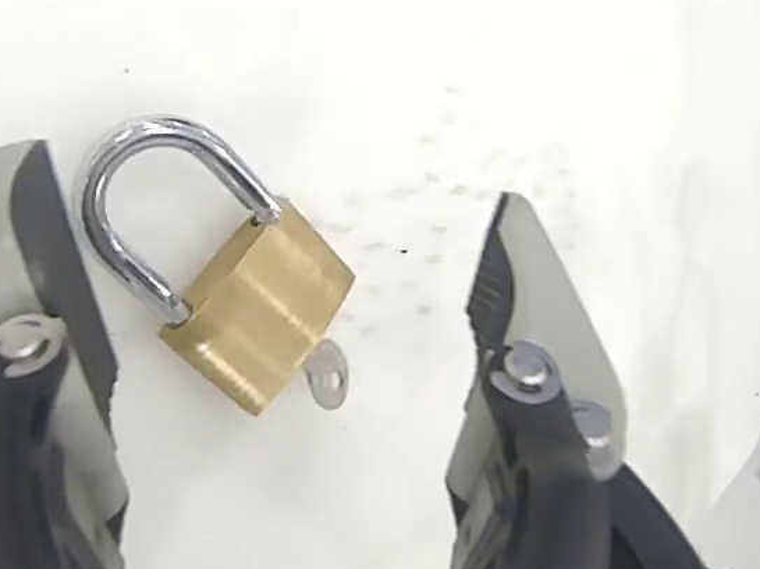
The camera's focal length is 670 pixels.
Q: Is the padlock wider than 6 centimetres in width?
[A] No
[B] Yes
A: [A]
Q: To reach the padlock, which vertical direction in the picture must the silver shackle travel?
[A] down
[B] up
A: [A]
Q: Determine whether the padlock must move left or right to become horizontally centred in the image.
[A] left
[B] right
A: [B]
